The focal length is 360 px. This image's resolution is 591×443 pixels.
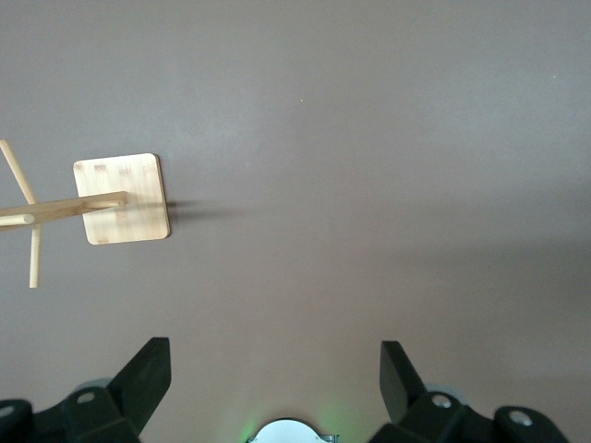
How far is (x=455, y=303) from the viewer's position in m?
0.681

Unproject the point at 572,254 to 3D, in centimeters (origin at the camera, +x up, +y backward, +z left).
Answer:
(-5.4, -65.9, -50.8)

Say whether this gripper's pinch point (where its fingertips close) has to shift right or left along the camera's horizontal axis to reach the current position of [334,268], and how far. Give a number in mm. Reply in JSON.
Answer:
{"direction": "right", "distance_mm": 79}

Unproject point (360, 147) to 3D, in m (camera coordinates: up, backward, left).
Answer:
(0.140, -0.639, -0.111)

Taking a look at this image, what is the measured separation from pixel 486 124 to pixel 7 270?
3.125 ft

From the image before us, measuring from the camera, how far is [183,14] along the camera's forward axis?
24.09 inches

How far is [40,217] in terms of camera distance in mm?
415

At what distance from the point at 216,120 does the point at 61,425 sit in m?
0.599

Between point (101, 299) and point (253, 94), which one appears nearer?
point (253, 94)

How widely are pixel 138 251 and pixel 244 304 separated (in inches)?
9.02

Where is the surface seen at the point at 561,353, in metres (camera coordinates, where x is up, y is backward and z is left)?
(-0.249, -0.691, -0.513)

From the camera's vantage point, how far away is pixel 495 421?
0.101m

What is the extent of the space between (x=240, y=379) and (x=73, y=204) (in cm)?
45.8

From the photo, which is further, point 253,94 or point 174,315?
point 174,315

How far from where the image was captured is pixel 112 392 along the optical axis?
11.7 cm

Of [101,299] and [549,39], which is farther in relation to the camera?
[101,299]

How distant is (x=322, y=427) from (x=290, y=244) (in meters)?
0.396

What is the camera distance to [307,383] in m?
0.722

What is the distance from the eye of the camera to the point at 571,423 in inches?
28.12

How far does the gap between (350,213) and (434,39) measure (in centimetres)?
33.0

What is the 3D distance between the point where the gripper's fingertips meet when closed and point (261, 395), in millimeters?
639

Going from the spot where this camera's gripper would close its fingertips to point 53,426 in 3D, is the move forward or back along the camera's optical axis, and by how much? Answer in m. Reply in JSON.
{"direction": "back", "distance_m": 0.063}

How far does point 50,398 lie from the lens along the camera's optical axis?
754 millimetres

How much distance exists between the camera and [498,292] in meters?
0.675

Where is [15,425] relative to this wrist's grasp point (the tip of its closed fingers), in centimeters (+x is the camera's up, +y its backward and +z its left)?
(0.9, 6.8, 6.6)
